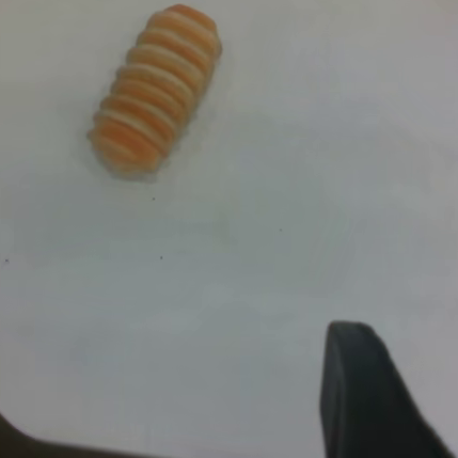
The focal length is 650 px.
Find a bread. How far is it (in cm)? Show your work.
Position in the image: (156, 89)
Opposite edges: (118, 71), (194, 112)
Apparent span = √((194 − 118)² + (112 − 71)²) = 86 px
True span ≈ 6.3 cm
Depth = focal length × true span / apparent span = 650 × 6.3 / 86 = 47.6 cm
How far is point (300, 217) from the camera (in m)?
0.462
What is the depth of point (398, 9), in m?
0.545
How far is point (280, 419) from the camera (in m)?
0.403
